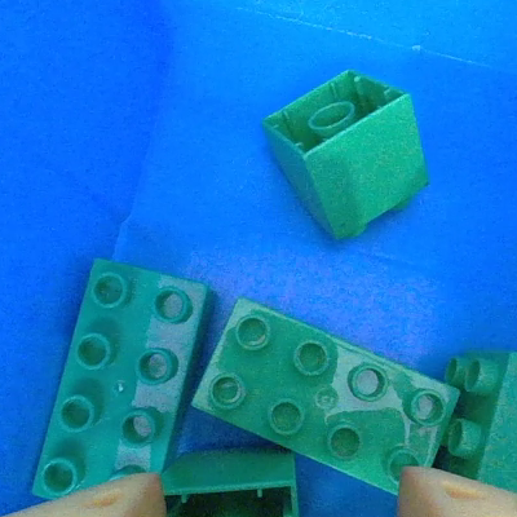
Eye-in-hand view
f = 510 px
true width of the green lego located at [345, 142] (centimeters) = 4
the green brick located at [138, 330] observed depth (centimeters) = 13
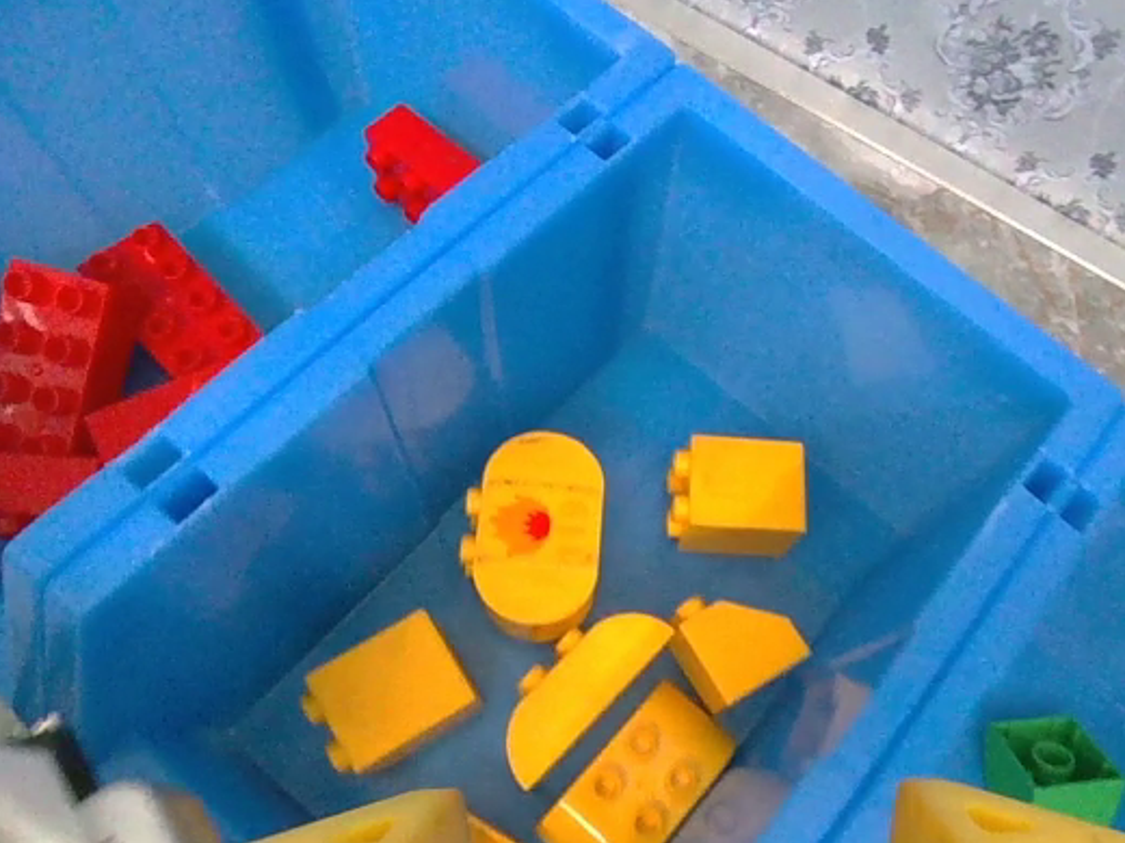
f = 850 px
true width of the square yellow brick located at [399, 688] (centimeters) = 4
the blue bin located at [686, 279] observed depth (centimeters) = 29
